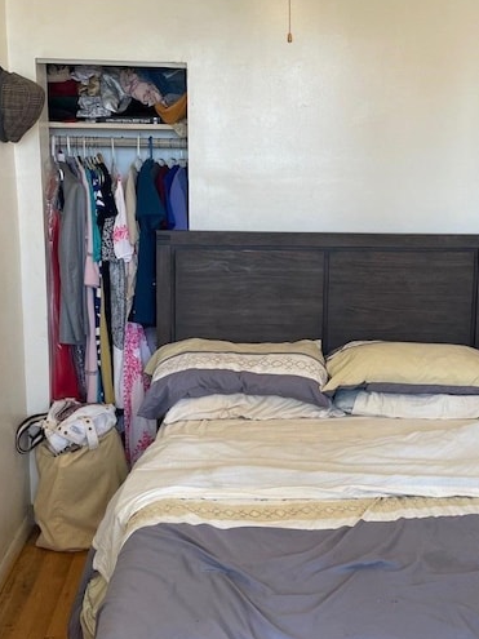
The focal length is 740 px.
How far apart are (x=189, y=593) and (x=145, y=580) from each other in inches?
4.4

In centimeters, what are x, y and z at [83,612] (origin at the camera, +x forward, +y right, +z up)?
(241, -48, -92)

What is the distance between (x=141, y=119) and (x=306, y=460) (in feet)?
5.91

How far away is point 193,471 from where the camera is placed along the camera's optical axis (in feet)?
7.45

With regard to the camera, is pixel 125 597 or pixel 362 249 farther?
pixel 362 249

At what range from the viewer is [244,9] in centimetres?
308

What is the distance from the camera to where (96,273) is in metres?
3.30

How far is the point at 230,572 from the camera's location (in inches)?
71.9

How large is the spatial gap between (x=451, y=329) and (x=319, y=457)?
3.82 feet

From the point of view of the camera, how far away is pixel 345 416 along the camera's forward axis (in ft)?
9.30

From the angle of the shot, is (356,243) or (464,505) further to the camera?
(356,243)

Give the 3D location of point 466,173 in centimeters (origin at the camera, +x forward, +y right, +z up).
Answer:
(320, 101, 65)

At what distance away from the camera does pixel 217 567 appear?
184cm

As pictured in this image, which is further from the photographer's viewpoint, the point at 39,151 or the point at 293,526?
the point at 39,151

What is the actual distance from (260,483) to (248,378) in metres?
0.65

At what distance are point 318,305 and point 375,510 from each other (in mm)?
1293

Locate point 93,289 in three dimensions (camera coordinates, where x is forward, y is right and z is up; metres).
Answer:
(3.35, -0.64, 0.13)

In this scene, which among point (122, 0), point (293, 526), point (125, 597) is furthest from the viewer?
point (122, 0)

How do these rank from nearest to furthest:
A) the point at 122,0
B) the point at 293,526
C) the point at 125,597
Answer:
the point at 125,597 → the point at 293,526 → the point at 122,0

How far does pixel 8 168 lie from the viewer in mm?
3092

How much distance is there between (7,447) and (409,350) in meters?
1.68

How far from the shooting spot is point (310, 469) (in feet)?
7.56

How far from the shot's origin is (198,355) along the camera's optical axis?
295 centimetres
